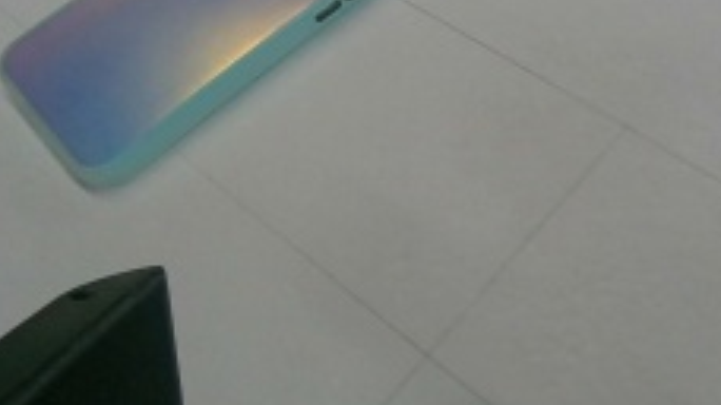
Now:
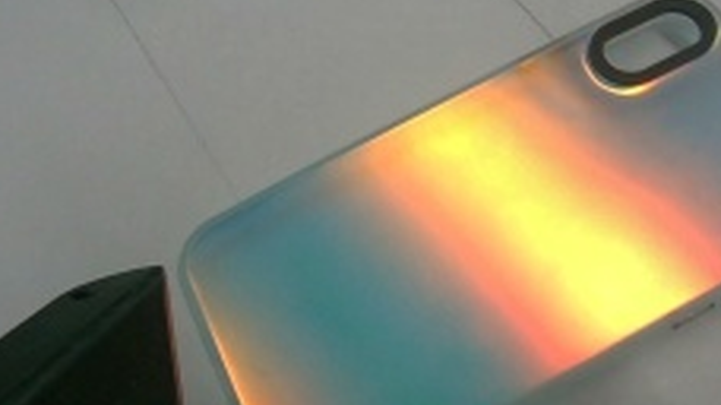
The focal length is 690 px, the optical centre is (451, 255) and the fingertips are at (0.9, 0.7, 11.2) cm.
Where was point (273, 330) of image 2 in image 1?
[63, 85]
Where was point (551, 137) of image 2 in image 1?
out of view
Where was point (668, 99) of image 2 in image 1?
out of view
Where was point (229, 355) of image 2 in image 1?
[37, 111]
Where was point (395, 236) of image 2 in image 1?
[136, 17]
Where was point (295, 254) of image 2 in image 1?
[72, 42]
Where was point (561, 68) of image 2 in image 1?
out of view
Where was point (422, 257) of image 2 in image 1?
[154, 22]
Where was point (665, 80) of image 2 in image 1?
out of view
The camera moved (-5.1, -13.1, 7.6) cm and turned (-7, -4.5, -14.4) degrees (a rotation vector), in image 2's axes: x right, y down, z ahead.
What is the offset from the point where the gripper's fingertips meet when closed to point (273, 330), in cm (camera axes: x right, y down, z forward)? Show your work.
In image 1: (63, 85)
Lens distortion: small
Without the rotation = (63, 85) rotated by (7, 4.5, 14.4) degrees = (180, -85)
Shift in y = -85 - 330 = -415 px
Pixels from centre = -85 - 255 = -340 px
Depth = (focal length * move down - pixels from centre * move ahead) / shift = (690 * (-13.1) - (-340) * 7.6) / (-415) = (-9039 - (-2584)) / (-415) = -6455 / (-415) = 15.6 cm
Right of the camera = (x - centre x) * depth / focal length = (273 - 451) * 15.6 / 690 = -4.0 cm
Down from the camera = (y - centre y) * depth / focal length = (330 - 255) * 15.6 / 690 = 1.7 cm
Offset = (right, down, depth) - fingertips = (-4.0, 1.7, 15.6) - (0.9, 0.7, 11.2) = (-4.9, 1.0, 4.4) cm
Between the fingers? no
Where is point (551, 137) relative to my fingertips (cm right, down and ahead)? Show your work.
In image 1: out of view, so can't triangulate
Depth ≈ 16.4 cm
Right of the camera = (x - centre x) * depth / focal length = (551 - 451) * 16.4 / 690 = 2.4 cm
Down from the camera = (y - centre y) * depth / focal length = (137 - 255) * 16.4 / 690 = -2.8 cm
Offset = (right, down, depth) - fingertips = (2.4, -2.8, 16.4) - (0.9, 0.7, 11.2) = (1.5, -3.5, 5.2) cm
Between the fingers? no
